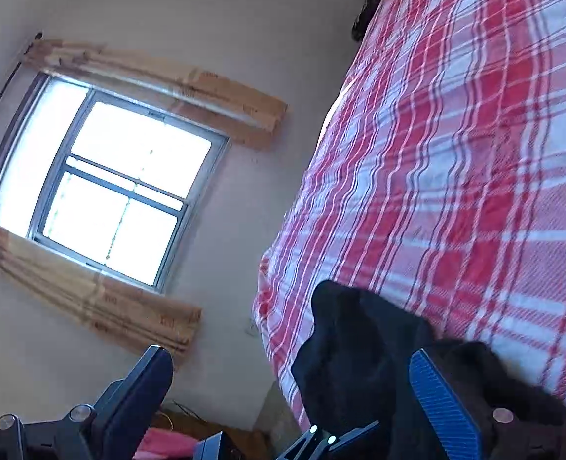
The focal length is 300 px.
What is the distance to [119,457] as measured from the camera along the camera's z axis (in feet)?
0.185

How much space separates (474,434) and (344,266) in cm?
30.1

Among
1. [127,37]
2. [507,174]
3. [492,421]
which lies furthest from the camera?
[127,37]

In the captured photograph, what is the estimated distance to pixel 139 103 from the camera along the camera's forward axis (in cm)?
147.4

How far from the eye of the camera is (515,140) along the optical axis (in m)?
0.166

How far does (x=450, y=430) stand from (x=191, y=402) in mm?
1885

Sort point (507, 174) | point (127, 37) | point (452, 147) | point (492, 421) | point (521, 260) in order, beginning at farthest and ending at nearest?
point (127, 37) → point (452, 147) → point (507, 174) → point (521, 260) → point (492, 421)

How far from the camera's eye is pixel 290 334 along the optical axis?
0.425 m

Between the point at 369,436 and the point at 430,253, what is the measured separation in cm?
14.7

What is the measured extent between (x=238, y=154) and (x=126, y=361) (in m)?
1.362

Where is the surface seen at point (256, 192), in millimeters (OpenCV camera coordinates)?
(-135, -196, 1570)

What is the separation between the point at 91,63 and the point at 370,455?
6.305ft

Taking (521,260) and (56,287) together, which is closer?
(521,260)

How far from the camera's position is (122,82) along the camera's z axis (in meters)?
1.349

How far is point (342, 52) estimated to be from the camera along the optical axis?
1.604m

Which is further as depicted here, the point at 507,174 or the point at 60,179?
the point at 60,179

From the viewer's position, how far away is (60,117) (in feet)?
4.625

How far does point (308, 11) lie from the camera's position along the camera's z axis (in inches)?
61.49

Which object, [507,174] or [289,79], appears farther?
[289,79]

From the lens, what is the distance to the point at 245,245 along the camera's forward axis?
5.170 feet

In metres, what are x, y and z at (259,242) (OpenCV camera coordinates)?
(-0.120, 0.065, 1.586)

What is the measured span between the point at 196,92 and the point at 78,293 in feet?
4.128

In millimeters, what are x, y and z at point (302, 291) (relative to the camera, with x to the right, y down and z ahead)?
(29, 91, 447)
